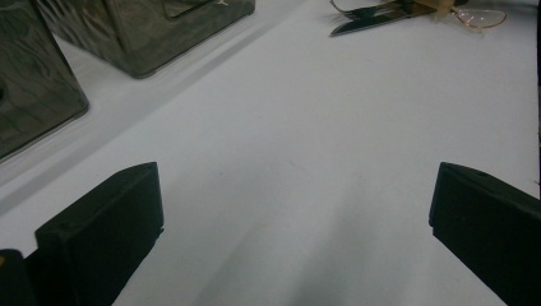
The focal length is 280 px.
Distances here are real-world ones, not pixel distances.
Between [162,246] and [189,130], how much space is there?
0.074 meters

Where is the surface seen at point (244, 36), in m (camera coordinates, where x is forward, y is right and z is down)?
(0.249, -0.024, -0.105)

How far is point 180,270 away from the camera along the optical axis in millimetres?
123

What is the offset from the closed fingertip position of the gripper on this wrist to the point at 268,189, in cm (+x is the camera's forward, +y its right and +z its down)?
(4.0, -1.1, 1.3)

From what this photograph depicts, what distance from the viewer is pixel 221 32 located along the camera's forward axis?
25.0cm

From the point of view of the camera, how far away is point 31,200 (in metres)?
0.138

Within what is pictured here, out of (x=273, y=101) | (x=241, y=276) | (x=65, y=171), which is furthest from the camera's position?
(x=273, y=101)

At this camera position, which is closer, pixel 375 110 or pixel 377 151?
pixel 377 151

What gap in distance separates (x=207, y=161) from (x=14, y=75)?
0.104m

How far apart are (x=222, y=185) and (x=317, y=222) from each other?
0.054 metres

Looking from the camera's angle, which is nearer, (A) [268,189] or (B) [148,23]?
(A) [268,189]

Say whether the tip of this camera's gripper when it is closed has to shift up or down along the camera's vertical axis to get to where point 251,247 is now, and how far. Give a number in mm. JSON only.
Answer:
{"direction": "down", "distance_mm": 38}

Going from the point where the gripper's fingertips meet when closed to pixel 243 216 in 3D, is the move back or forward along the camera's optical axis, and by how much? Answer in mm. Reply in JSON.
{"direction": "forward", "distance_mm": 29}

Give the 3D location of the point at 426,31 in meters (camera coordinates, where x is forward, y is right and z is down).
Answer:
(0.282, 0.160, -0.125)

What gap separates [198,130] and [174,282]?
3.55 inches

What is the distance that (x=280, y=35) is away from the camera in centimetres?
25.6

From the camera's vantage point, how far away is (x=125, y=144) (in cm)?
16.5

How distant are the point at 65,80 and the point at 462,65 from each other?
0.308 m

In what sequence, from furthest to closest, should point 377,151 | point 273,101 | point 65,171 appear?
point 273,101 > point 377,151 > point 65,171

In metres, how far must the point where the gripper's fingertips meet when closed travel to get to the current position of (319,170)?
0.054

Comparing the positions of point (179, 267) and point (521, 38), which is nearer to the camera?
point (179, 267)

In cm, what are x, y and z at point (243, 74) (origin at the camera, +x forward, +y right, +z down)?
(21.5, -2.1, -6.1)

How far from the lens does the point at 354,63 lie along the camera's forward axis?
0.777ft

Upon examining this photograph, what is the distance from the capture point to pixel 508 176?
0.171 meters

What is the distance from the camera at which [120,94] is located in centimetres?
19.1

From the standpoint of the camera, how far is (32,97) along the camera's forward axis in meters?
0.149

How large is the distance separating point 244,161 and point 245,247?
5.1 centimetres
